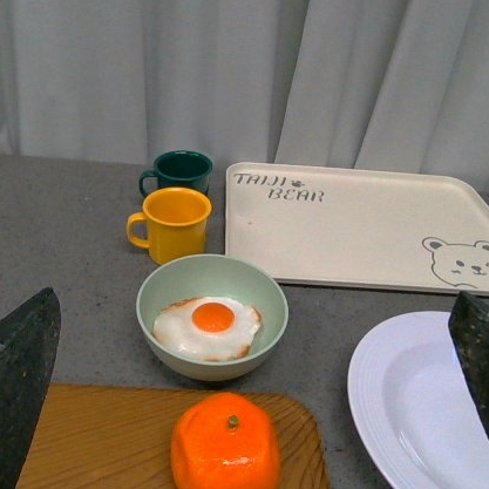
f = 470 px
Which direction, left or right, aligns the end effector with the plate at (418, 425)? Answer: right
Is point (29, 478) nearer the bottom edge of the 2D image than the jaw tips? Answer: yes
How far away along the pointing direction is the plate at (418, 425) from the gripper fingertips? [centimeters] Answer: 16.7
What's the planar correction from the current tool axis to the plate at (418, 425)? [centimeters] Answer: right: 16.3, down: 27.0
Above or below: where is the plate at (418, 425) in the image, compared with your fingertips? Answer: below
